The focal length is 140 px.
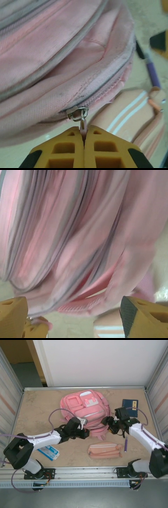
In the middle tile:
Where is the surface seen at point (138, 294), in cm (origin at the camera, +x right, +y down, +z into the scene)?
(6.8, 5.0, 17.7)

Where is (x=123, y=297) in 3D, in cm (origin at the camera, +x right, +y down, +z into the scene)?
(2.6, 2.8, 9.3)

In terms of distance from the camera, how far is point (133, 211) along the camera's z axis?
0.129 metres

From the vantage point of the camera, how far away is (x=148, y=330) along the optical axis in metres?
0.065

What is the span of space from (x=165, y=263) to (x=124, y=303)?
0.100 meters

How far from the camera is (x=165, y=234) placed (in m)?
0.154

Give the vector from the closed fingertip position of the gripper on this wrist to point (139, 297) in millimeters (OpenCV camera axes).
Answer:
(76, 21, 83)

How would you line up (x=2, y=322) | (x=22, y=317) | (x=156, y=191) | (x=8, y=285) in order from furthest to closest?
(x=8, y=285), (x=156, y=191), (x=22, y=317), (x=2, y=322)

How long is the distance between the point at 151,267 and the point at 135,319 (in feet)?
0.368

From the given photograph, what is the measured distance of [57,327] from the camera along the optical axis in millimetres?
354

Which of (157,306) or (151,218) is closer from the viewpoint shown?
(157,306)

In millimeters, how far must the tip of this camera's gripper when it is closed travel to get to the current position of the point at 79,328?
240

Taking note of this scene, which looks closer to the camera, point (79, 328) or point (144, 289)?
point (144, 289)

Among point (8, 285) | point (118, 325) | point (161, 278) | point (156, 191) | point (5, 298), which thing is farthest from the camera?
point (5, 298)

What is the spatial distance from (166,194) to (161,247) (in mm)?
57

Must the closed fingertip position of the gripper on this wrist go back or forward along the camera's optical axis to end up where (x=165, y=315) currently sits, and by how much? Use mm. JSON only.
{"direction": "back", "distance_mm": 19}

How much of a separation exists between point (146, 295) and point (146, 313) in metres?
0.117

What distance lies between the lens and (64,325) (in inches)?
13.02

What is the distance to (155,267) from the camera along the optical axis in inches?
6.70

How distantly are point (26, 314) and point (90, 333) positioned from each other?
0.752 feet

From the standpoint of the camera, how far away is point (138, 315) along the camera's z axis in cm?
7.3

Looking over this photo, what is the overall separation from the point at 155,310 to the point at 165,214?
10.1 centimetres

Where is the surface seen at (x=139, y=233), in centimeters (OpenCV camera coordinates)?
(5.1, -1.9, 13.3)

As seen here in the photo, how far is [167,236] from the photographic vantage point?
0.154 metres

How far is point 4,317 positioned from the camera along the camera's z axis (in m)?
0.063

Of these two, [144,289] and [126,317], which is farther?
[144,289]

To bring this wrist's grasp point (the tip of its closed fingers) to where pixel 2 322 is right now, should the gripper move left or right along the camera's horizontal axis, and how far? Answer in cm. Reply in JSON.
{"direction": "left", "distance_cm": 3.2}
